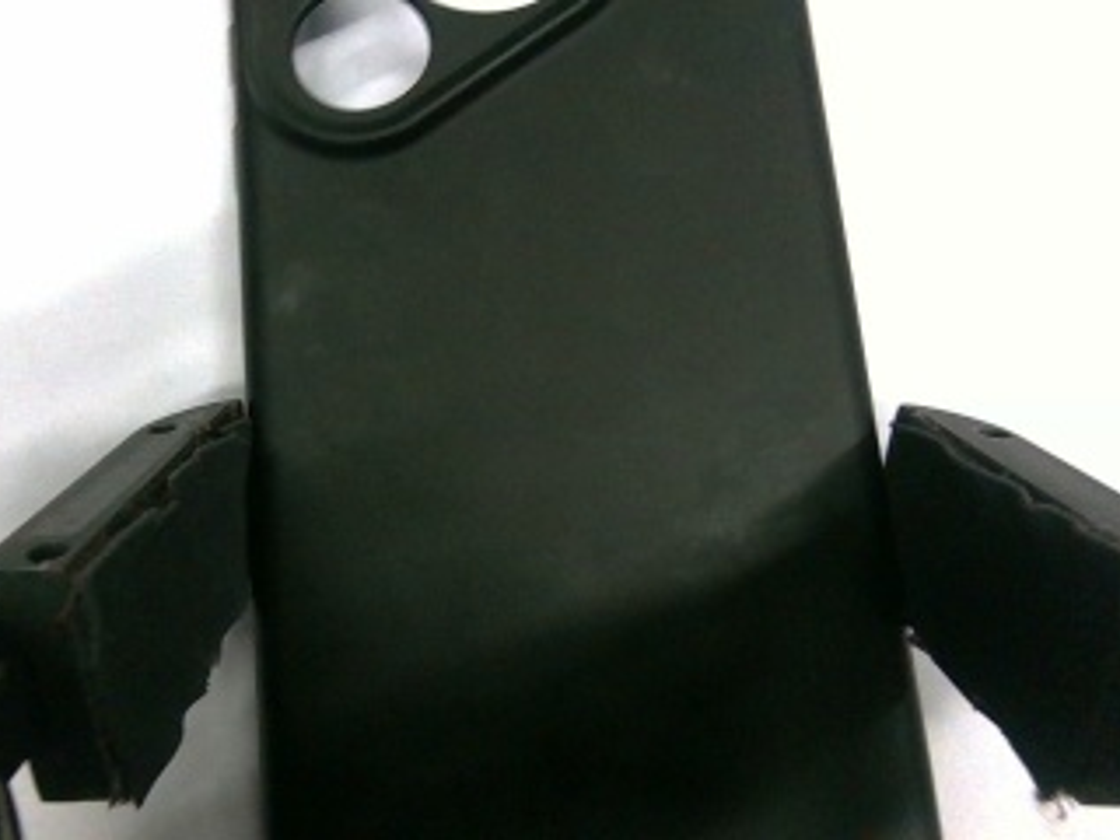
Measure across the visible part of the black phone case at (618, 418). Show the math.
Actual size ≈ 7.0 cm
Edge pixels: (255, 430), (868, 410)
Size in the image = √((868 - 255)² + (430 - 410)²) = 613 px
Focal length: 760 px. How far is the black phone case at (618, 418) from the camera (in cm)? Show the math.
Distance = focal length × actual size / size in the image = 760 × 7.0 / 613 = 8.7 cm
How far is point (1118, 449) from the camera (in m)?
0.10
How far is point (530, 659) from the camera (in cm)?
8.4
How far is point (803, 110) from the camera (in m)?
0.09
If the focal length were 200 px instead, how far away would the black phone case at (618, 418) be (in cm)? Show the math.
Distance = focal length × actual size / size in the image = 200 × 7.0 / 613 = 2.3 cm
